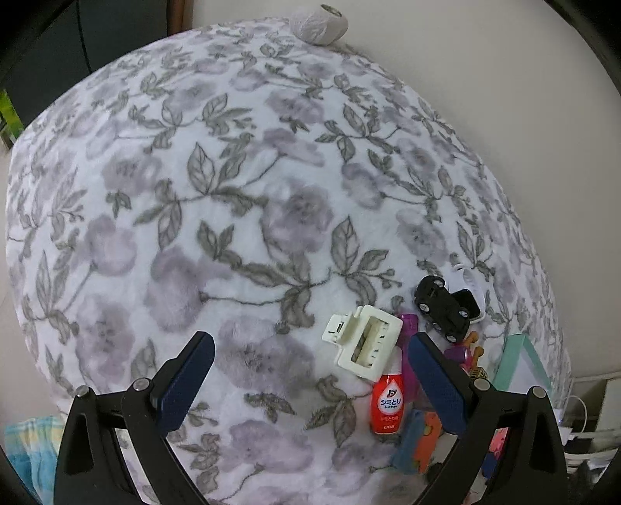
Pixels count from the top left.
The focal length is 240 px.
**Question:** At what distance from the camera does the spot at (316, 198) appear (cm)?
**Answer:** 20.9 cm

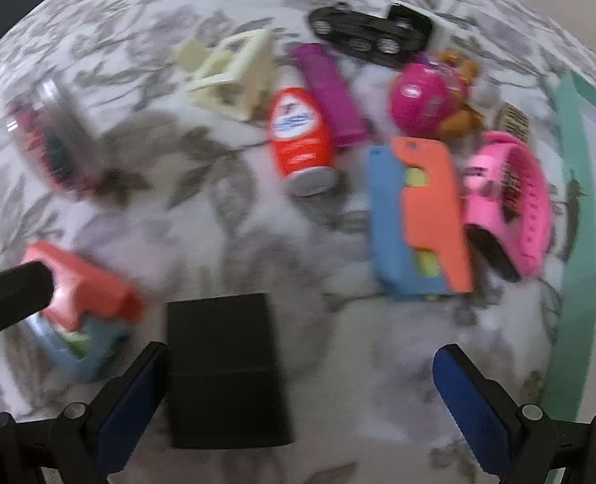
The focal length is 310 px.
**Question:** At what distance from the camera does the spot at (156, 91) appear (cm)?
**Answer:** 16.8 cm

